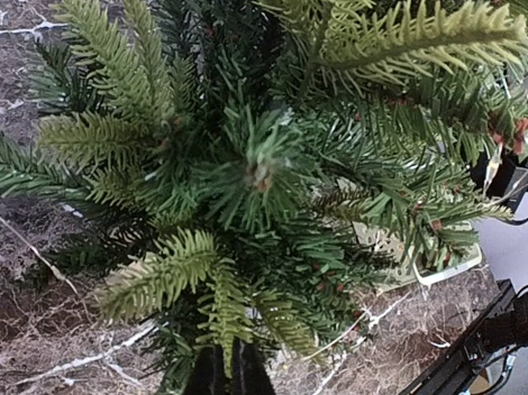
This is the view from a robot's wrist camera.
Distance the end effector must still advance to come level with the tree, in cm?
The tree is 5 cm ahead.
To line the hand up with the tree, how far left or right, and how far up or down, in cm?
Approximately 3 cm to the right and 7 cm up.
